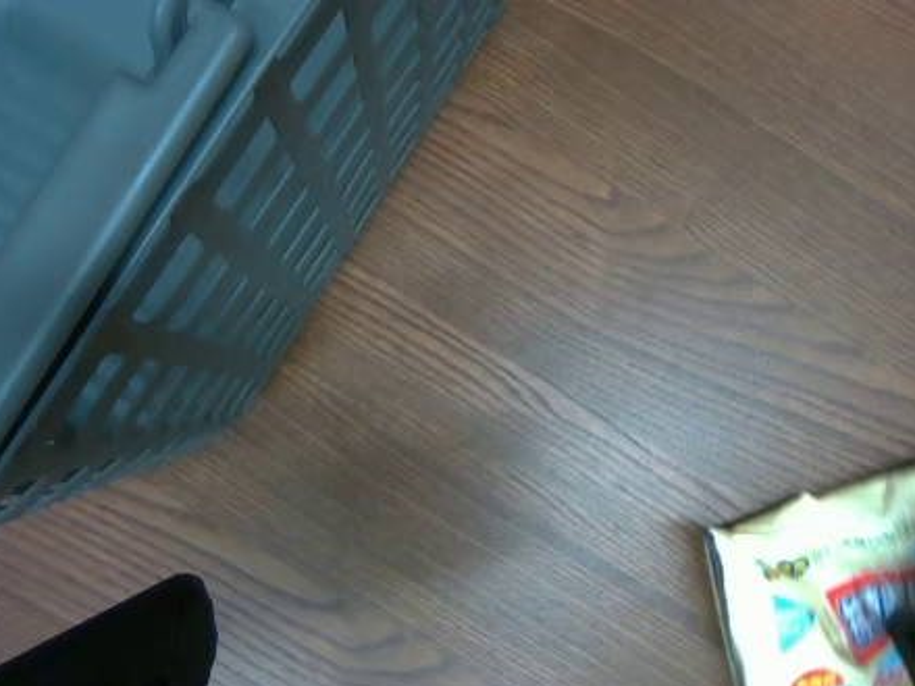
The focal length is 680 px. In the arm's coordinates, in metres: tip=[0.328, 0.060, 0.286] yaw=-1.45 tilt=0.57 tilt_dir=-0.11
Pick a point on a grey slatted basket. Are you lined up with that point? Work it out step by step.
Grey slatted basket: at (98, 310)
Where the gripper would land: (478, 487)
Error right in the picture ~ -0.089 m
Error up in the picture ~ 0.052 m
Picture right, in the arm's axes = (cos(yaw), sin(yaw)) = (cos(-1.45), sin(-1.45)) = (0.121, -0.993)
Picture up, in the arm's axes = (-sin(yaw), cos(yaw)) = (0.993, 0.121)
Move = error right * picture right + error up * picture up = -0.089 * (0.121, -0.993) + 0.052 * (0.993, 0.121) = (0.041, 0.095) m
Target = tip + move = (0.328, 0.060) + (0.041, 0.095) = (0.369, 0.155) m
Distance to move = sqrt(0.041**2 + 0.095**2) = 0.103 m
Lined up (within 0.02 m)? 0.103 >= 0.02, so no
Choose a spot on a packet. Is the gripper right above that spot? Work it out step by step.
Packet: at (828, 562)
Where the gripper would land: (478, 487)
Error right in the picture ~ 0.207 m
Error up in the picture ~ -0.044 m
Picture right, in the arm's axes = (cos(yaw), sin(yaw)) = (cos(-1.45), sin(-1.45)) = (0.121, -0.993)
Picture up, in the arm's axes = (-sin(yaw), cos(yaw)) = (0.993, 0.121)
Move = error right * picture right + error up * picture up = 0.207 * (0.121, -0.993) + (-0.044) * (0.993, 0.121) = (-0.019, -0.211) m
Target = tip + move = (0.328, 0.060) + (-0.019, -0.211) = (0.309, -0.151) m
Distance to move = sqrt((-0.019)**2 + (-0.211)**2) = 0.212 m
Lined up (within 0.02 m)? 0.212 >= 0.02, so no
